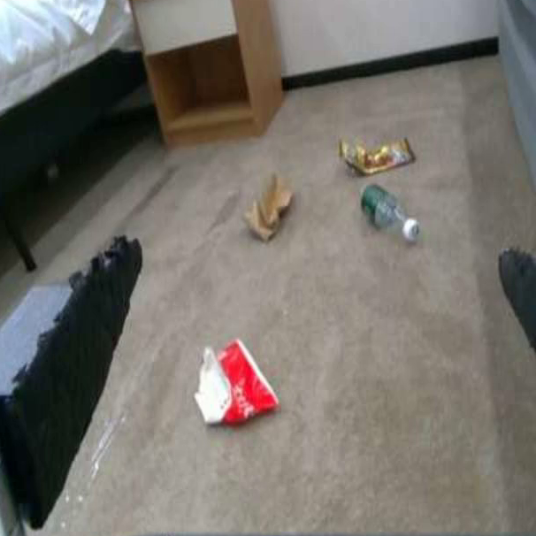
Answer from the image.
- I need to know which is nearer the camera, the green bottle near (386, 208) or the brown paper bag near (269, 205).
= green bottle
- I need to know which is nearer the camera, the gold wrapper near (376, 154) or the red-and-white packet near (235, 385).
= red-and-white packet
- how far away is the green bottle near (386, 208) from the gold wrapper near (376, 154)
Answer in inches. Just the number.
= 11.5
